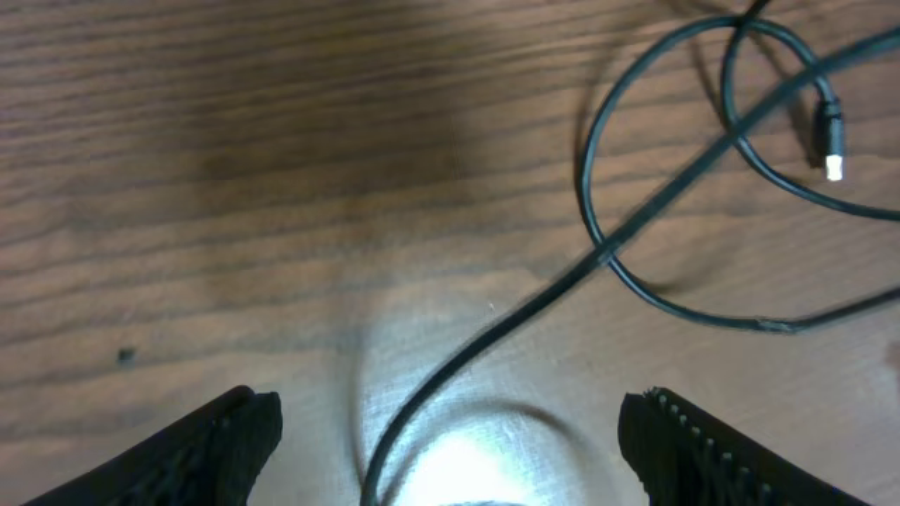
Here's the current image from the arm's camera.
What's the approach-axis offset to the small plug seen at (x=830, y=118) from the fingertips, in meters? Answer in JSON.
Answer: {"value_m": 0.133}
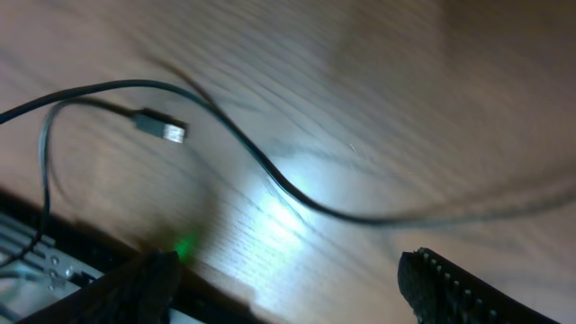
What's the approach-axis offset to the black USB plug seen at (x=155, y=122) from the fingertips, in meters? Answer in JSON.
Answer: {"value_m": 0.141}
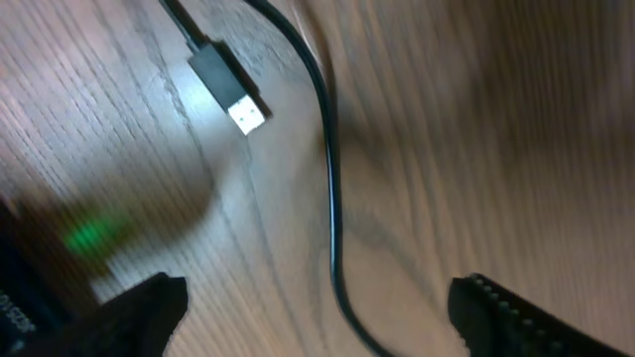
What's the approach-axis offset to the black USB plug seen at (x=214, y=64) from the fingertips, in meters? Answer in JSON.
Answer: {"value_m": 0.071}
